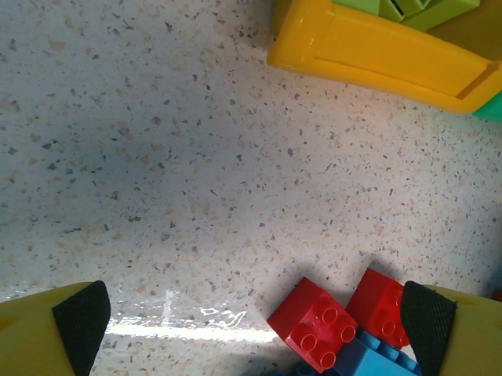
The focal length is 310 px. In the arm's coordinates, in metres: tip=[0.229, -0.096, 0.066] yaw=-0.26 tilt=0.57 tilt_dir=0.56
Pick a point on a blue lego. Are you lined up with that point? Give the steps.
Blue lego: pixel (366, 356)
Spot straight below the gripper: (208, 252)
Error right in the image ~ 0.069 m
Error up in the image ~ -0.051 m
Image right, in the arm's axes = (cos(yaw), sin(yaw)) = (cos(-0.26), sin(-0.26)) = (0.966, -0.257)
Image up, in the arm's axes = (-sin(yaw), cos(yaw)) = (0.257, 0.966)
Move = error right * image right + error up * image up = 0.069 * (0.966, -0.257) + (-0.051) * (0.257, 0.966) = (0.054, -0.067) m
Goal = tip + move = (0.229, -0.096) + (0.054, -0.067) = (0.283, -0.163) m
Length of the move = sqrt(0.054**2 + (-0.067)**2) = 0.086 m
Lined up (within 0.02 m)? 0.086 >= 0.02, so no
